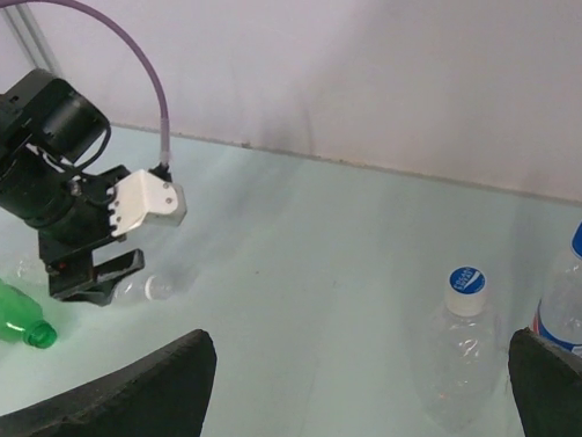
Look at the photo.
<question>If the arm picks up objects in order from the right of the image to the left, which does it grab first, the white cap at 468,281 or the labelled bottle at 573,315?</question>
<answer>the labelled bottle</answer>
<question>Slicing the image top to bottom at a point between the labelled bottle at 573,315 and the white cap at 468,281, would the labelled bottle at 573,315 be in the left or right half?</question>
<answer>right</answer>
